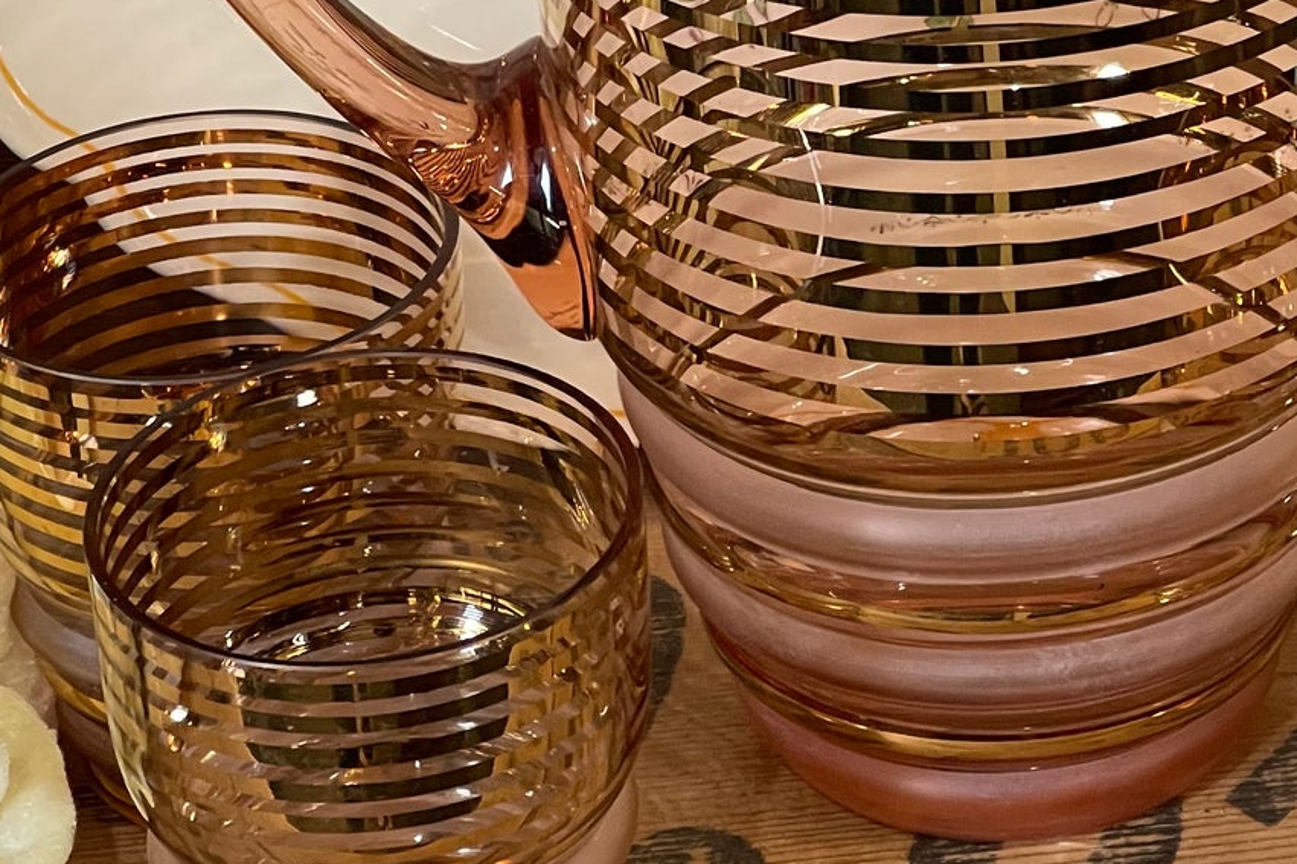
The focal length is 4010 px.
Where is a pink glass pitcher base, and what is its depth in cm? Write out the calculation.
Location: (999, 625)
Edge pixels: (710, 625), (1293, 614)
Apparent size = √((1293 − 710)² + (625 − 614)²) = 583 px
Real size ≈ 9.7 cm
Depth = focal length × real size ÷ apparent size = 4010 × 9.7 ÷ 583 = 66.7 cm
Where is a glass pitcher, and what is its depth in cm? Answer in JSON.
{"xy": [931, 38], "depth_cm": 61.3}
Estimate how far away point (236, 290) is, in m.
0.763
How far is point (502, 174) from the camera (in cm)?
67.0
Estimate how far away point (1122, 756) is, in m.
0.690
